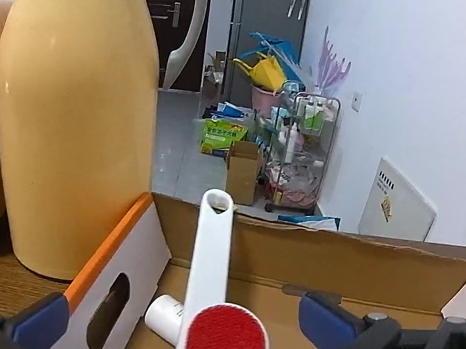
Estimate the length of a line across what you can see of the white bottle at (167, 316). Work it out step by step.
True size ≈ 3.0 cm
Edge pixels: (156, 334), (178, 301)
Size in the image = √((178 − 156)² + (334 − 301)²) = 40 px
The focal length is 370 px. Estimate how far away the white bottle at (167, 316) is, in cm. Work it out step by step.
Depth = focal length × true size ÷ size in the image = 370 × 3.0 ÷ 40 = 27.8 cm
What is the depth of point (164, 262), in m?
0.33
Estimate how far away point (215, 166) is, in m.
2.53
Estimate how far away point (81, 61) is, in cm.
23.5
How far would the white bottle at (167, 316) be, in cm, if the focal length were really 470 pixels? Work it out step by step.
Depth = focal length × true size ÷ size in the image = 470 × 3.0 ÷ 40 = 35.2 cm
